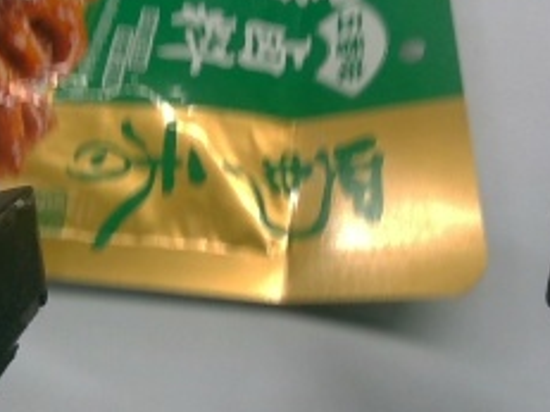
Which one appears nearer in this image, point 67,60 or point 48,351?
point 48,351

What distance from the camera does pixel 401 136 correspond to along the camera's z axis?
153mm

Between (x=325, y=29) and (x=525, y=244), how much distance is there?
96 millimetres

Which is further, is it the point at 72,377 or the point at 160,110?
the point at 160,110

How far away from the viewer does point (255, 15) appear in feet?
0.604

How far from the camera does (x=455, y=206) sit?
138 millimetres

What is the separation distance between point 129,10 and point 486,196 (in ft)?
0.463

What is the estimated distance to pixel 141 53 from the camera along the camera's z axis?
0.176 metres

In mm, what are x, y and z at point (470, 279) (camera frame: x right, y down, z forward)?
(47, 18, 129)

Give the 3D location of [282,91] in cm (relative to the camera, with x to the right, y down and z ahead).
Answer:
(0.2, -3.8, 17.1)

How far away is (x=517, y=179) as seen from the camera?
17.2cm

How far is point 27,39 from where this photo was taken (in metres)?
0.183

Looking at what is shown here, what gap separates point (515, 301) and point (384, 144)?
2.35 inches

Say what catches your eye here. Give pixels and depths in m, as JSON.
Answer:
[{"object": "snack packet", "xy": [222, 103], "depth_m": 0.168}]

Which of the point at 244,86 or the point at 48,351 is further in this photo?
the point at 244,86

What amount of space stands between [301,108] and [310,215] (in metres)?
0.039

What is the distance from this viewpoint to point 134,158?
0.527 feet

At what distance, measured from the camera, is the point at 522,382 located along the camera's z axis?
0.146 metres
